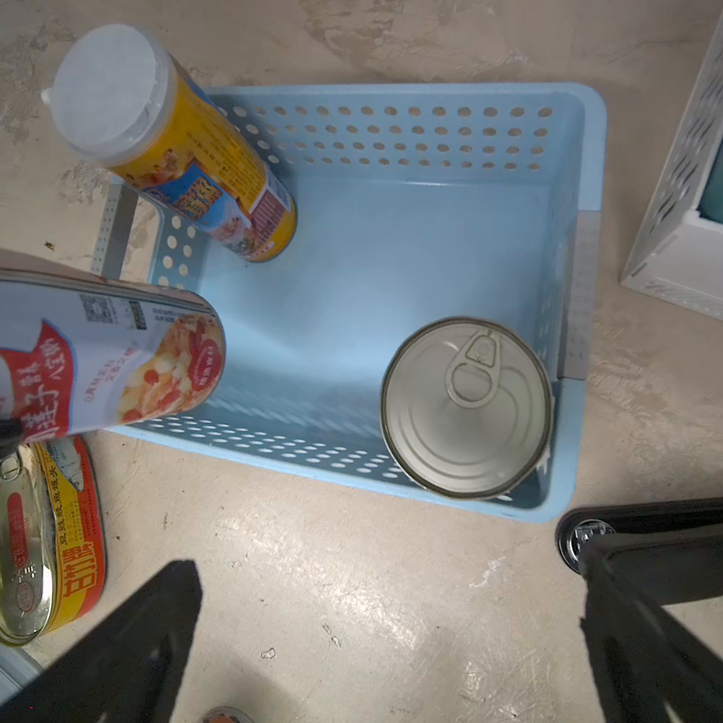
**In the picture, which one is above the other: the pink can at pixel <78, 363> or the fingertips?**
the pink can at pixel <78, 363>

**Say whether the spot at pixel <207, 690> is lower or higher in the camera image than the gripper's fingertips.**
lower

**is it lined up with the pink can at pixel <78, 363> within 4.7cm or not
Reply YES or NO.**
NO

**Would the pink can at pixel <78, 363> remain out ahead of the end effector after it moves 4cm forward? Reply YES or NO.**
YES

